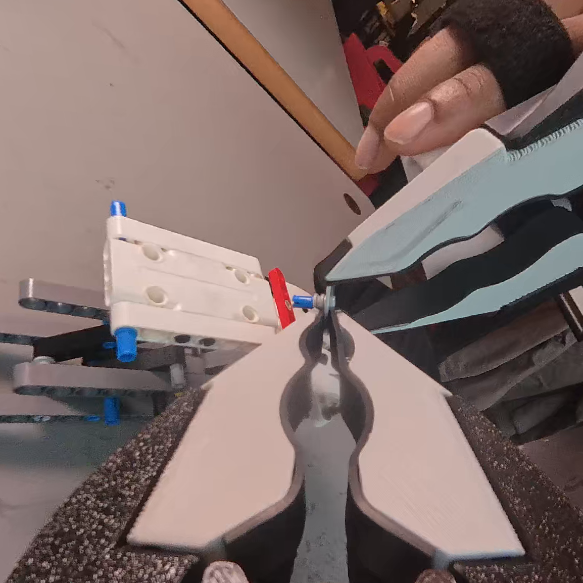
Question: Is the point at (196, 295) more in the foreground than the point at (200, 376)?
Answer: yes

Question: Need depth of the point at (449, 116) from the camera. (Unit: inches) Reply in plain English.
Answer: The distance from the camera to the point at (449, 116) comes out to 5.2 inches.

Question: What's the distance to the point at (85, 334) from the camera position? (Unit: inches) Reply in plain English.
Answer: Seen from the camera, the point at (85, 334) lies at a depth of 6.2 inches.

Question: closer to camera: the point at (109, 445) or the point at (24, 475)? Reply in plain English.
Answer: Weighing the point at (109, 445) against the point at (24, 475) for camera distance, the nearer is the point at (24, 475).

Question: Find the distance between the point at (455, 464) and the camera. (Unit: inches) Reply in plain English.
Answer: The distance from the camera to the point at (455, 464) comes out to 2.8 inches.

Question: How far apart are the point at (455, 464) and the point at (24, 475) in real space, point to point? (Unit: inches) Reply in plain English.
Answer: Measured in 3D, the distance from the point at (455, 464) to the point at (24, 475) is 5.9 inches.

